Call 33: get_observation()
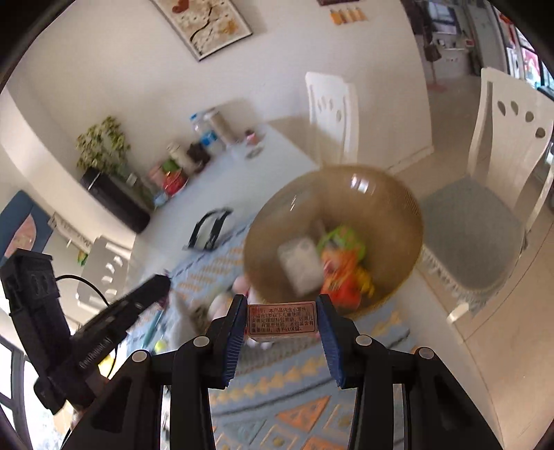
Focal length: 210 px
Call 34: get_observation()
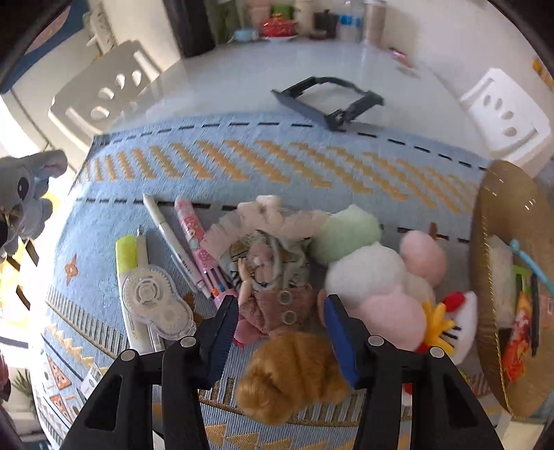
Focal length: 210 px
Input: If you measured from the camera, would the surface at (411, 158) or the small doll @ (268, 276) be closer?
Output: the small doll @ (268, 276)
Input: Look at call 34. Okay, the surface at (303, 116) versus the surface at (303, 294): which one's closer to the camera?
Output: the surface at (303, 294)
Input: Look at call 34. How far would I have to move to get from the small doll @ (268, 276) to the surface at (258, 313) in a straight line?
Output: 2.5 centimetres
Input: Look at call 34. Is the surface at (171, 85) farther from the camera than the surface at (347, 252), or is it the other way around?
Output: the surface at (171, 85)
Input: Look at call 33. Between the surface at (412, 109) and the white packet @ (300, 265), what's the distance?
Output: 140.7 centimetres
